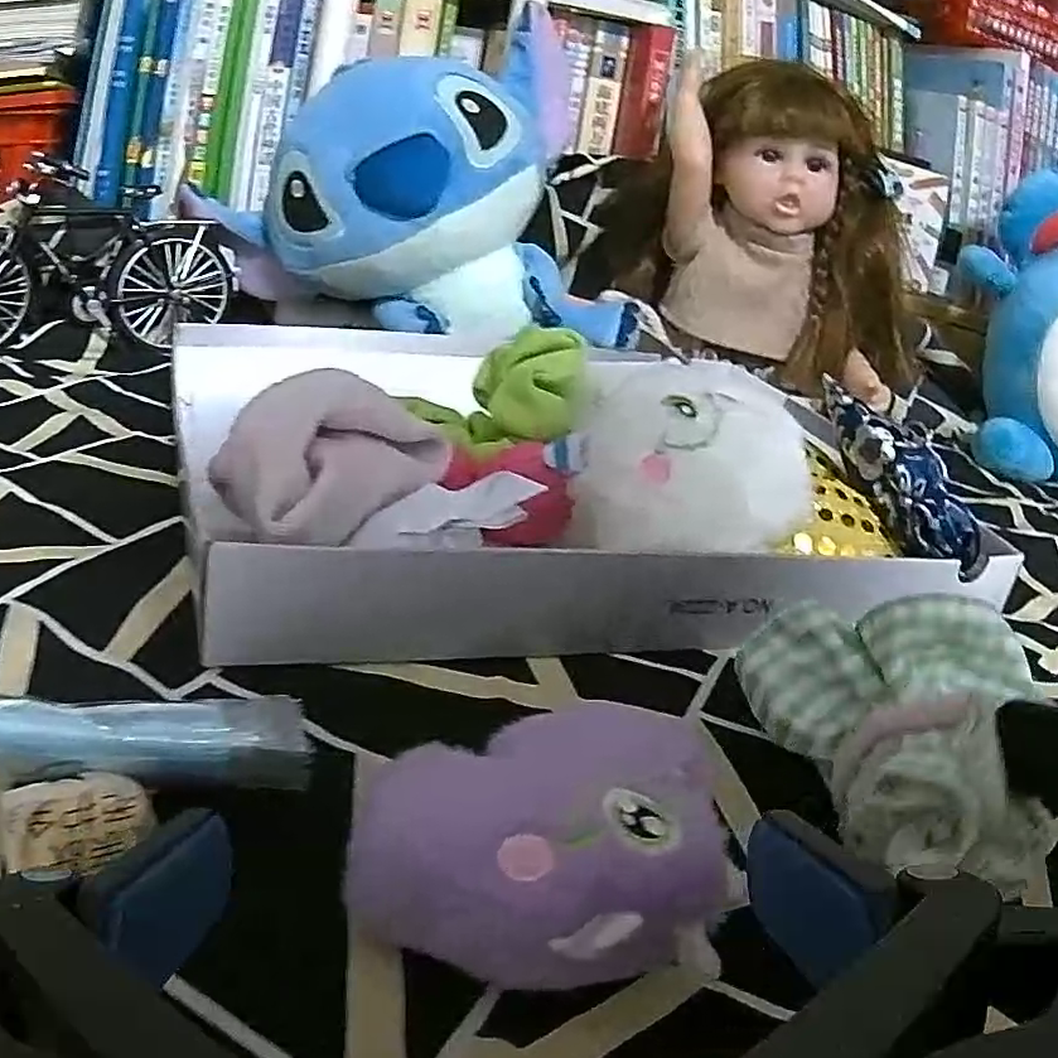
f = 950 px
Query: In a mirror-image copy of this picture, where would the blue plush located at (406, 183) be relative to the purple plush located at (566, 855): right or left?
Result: right
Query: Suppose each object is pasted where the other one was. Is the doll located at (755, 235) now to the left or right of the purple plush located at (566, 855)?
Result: left
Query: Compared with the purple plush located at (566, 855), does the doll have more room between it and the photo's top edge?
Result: no
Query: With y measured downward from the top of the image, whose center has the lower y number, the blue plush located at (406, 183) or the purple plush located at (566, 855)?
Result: the blue plush
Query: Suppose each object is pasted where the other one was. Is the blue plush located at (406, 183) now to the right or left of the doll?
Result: right
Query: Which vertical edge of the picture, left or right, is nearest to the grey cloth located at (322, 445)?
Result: left
